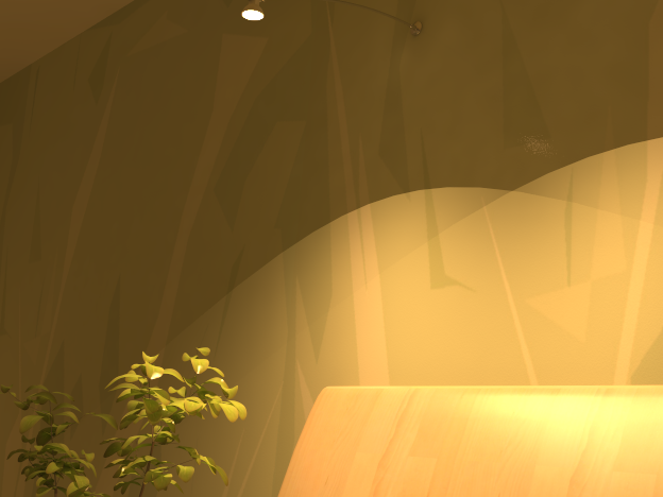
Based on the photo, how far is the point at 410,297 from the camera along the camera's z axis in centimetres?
221

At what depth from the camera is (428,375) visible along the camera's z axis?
2.12 metres

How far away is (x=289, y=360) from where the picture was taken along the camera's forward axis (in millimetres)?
2476

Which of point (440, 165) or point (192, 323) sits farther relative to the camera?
point (192, 323)

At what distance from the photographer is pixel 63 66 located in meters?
4.00

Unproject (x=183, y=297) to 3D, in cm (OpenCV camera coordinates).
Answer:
(-46, 15, 291)

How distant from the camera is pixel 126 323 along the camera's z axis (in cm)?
314

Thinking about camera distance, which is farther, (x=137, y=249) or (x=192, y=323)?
(x=137, y=249)

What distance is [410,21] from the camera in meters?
2.41

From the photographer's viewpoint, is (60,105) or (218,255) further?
(60,105)

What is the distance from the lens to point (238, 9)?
3.03 metres

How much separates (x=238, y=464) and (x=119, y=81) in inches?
66.7

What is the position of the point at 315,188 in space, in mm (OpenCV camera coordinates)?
(-46, -162, 2549)

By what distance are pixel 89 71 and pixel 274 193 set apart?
1.49 metres

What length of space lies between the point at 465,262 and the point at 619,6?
0.61 m

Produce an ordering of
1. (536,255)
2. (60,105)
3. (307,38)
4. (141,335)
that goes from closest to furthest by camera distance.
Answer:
(536,255) → (307,38) → (141,335) → (60,105)

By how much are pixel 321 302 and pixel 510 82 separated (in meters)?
0.73

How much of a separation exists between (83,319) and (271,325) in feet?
3.61

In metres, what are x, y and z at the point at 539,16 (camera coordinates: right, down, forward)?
(0.45, -0.51, 2.10)

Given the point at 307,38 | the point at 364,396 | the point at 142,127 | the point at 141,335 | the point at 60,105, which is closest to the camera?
the point at 364,396

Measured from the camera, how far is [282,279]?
257cm

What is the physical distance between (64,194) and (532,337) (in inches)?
92.4

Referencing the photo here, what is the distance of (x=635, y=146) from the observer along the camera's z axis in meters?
1.86
